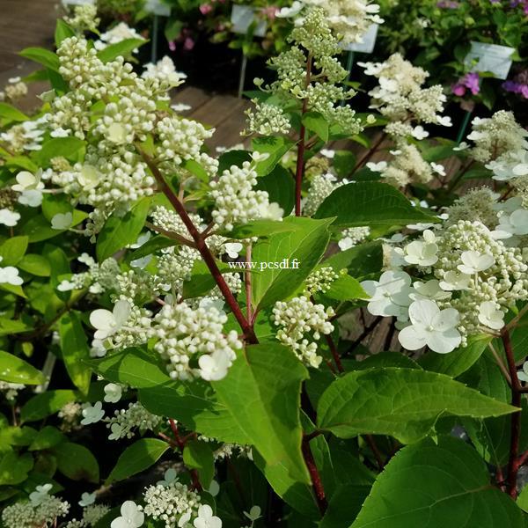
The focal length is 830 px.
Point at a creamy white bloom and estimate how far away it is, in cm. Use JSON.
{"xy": [430, 328], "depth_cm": 52.5}
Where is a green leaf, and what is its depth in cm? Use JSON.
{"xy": [399, 403], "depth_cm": 49.8}
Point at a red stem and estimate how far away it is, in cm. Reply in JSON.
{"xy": [201, 249], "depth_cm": 48.7}
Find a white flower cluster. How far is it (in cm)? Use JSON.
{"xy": [194, 341], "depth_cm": 45.4}
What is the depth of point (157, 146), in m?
0.466
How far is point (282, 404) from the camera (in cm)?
43.5
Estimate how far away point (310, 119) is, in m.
0.683
